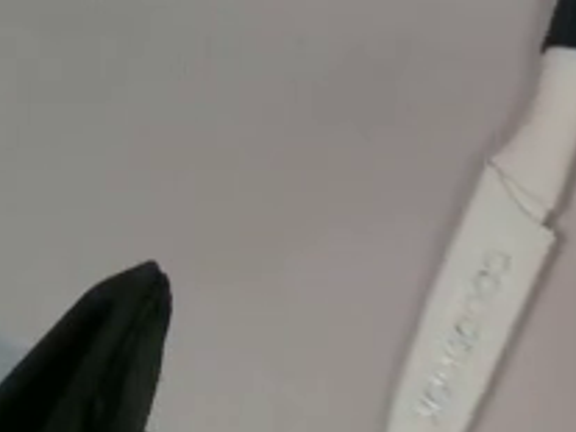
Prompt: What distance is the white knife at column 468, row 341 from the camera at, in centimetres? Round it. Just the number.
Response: 25

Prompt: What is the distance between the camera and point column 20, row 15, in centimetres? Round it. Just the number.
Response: 30

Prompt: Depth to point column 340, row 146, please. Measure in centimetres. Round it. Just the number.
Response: 26

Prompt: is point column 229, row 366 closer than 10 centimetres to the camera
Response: no

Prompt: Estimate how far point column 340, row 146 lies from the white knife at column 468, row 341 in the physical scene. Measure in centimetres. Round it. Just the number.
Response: 7

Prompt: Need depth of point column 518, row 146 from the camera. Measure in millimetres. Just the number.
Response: 244

